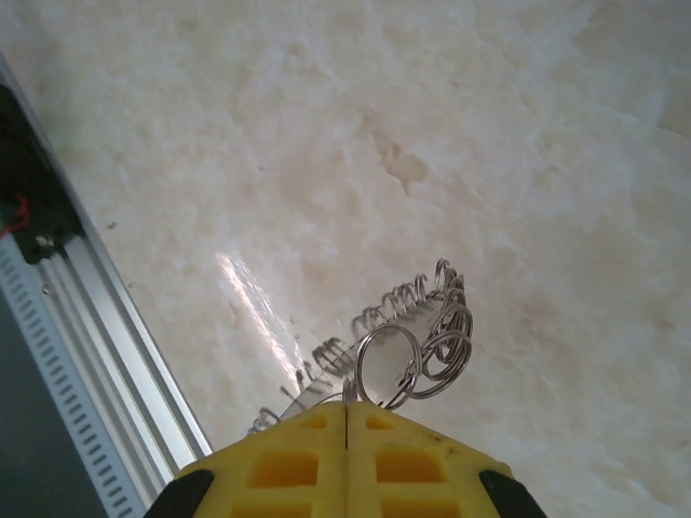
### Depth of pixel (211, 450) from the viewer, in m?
~0.375 m.

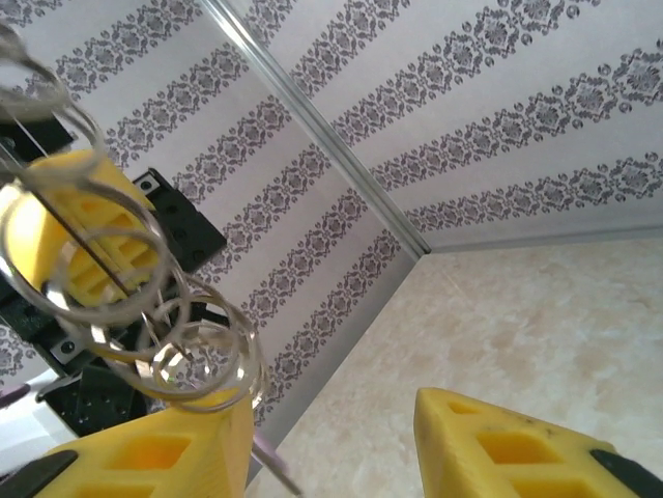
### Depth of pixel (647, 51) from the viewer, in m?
~0.444 m.

